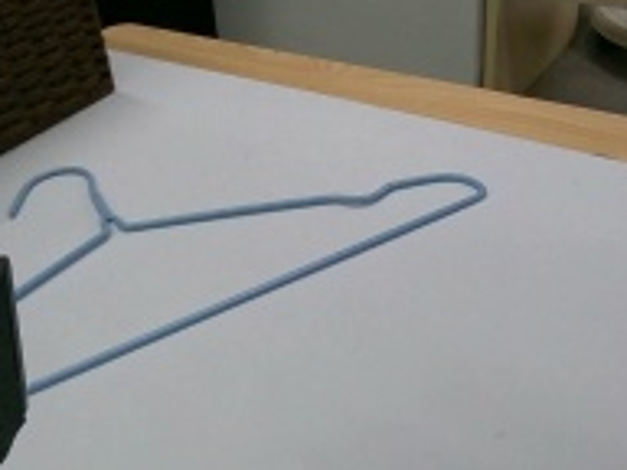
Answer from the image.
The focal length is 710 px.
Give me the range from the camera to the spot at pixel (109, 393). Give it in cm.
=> About 31.9 cm
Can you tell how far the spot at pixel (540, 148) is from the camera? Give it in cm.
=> About 45.1 cm
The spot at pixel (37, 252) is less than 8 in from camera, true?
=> No
